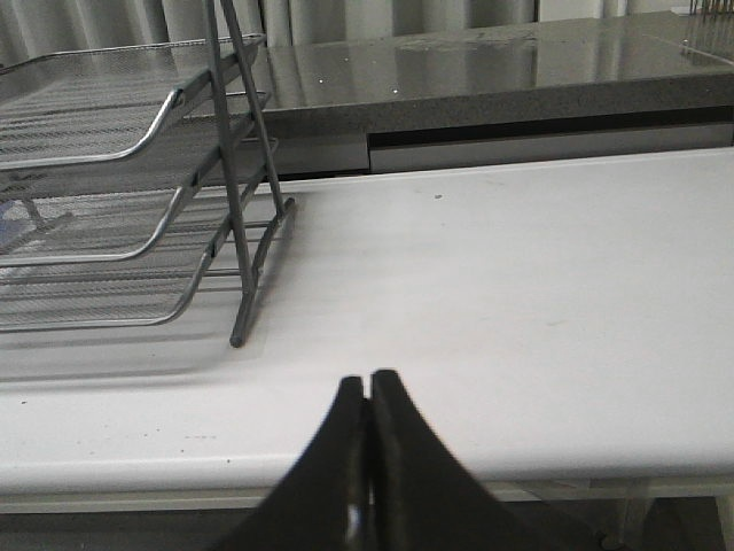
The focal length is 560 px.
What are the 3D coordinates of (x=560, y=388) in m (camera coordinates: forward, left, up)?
(0.371, -0.129, -0.082)

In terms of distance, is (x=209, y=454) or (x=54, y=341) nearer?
(x=209, y=454)

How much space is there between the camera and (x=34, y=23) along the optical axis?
129.2 centimetres

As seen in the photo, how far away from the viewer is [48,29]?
1.297 m

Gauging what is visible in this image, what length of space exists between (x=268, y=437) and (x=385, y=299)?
0.552ft

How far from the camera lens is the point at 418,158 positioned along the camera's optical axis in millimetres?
738

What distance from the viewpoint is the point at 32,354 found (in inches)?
18.46

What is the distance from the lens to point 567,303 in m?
0.453

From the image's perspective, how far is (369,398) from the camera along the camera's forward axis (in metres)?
0.102

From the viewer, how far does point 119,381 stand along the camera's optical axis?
0.422m

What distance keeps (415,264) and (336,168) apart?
0.260 m

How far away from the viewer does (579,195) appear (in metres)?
0.629

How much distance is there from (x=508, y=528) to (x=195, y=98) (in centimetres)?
39.7

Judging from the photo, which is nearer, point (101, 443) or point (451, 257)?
point (101, 443)

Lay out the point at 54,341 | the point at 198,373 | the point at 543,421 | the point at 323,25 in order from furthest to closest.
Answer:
the point at 323,25
the point at 54,341
the point at 198,373
the point at 543,421

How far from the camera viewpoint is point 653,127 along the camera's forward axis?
0.706 meters

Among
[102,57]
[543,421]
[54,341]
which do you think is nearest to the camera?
[543,421]

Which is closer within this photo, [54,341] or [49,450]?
[49,450]

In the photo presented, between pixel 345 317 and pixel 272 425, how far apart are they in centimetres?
12.3

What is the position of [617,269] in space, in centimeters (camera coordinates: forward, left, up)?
(49.1, -21.9, -0.6)

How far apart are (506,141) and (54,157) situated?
528 millimetres

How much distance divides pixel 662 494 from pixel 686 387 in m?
0.070

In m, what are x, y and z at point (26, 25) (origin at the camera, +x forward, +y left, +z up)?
(1.295, 0.766, 0.538)
